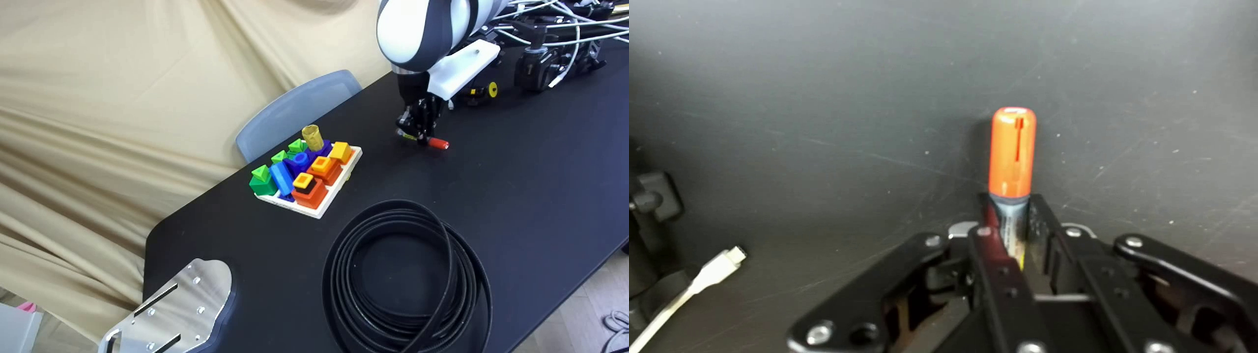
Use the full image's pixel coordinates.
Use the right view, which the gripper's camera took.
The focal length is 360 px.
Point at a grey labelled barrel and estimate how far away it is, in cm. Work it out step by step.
Location: (1012, 220)
Edges: (988, 186), (1031, 188)
Size in the image = sqrt((1031 - 988)**2 + (188 - 186)**2) = 43 px
True size ~ 1.9 cm
Depth = focal length * true size / size in the image = 360 * 1.9 / 43 = 15.9 cm
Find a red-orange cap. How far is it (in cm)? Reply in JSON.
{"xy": [1012, 152], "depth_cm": 15.1}
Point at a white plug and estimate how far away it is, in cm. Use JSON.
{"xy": [718, 268], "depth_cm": 18.8}
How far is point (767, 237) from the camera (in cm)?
19.1
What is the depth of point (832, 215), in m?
0.188
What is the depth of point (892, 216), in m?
0.189
